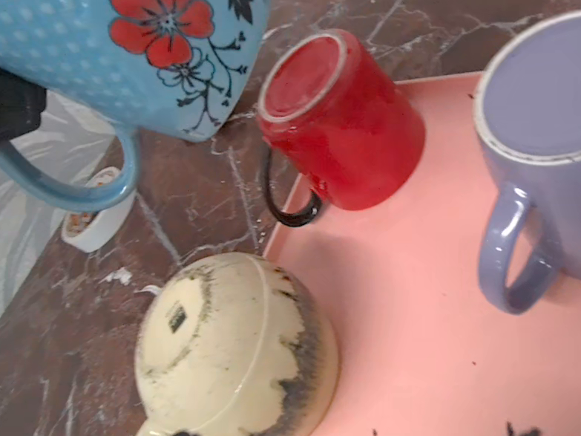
Operator: Supposing the image were spun a quarter turn twice, would the cream mug at (239, 361) lie to the left or right of the red mug at (346, 122)?
Robot: Right.
Operator: If someone viewed this photo upside down, would the red mug at (346, 122) look lower than the cream mug at (239, 361) to them?
Robot: Yes.
Operator: If you're looking at the cream mug at (239, 361) in the image and want to look at the red mug at (346, 122) next, which way do you shift your gaze, right or left?
Robot: Right.
